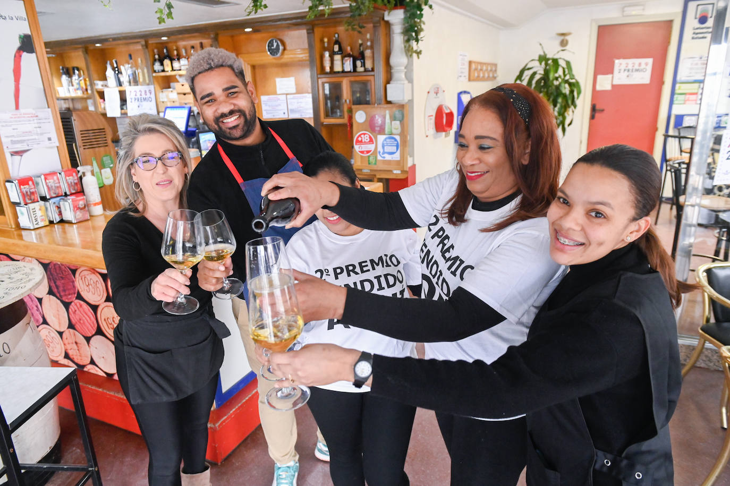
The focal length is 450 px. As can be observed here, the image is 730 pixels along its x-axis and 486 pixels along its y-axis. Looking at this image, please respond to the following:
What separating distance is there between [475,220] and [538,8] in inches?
245

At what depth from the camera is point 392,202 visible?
1.50m

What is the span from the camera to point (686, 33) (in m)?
6.06

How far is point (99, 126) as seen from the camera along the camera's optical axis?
4.25 metres

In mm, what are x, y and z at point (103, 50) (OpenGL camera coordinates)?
(-3483, 2565, -6016)

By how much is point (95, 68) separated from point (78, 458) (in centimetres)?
549

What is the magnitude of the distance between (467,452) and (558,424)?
36 cm

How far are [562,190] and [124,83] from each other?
638 cm

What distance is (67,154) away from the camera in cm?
284

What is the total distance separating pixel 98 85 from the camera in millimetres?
6109

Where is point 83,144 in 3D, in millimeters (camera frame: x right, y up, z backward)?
(-2595, 910, -4152)

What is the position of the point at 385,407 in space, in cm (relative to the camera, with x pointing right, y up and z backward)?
(7, -53, -145)

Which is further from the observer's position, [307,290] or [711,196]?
[711,196]

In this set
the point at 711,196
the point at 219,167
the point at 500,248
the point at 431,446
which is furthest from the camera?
the point at 711,196

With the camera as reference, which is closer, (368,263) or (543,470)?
(543,470)

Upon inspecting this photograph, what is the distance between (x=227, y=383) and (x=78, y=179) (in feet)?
5.16

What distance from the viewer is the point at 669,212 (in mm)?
6277

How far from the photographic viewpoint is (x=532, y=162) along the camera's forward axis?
117 centimetres

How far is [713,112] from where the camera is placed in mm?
2746

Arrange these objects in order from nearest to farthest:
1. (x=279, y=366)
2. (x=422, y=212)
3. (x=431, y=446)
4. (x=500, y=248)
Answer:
(x=279, y=366) < (x=500, y=248) < (x=422, y=212) < (x=431, y=446)

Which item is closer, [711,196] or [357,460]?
[357,460]

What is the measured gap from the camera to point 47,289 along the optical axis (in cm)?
248

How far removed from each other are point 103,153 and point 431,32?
342 cm
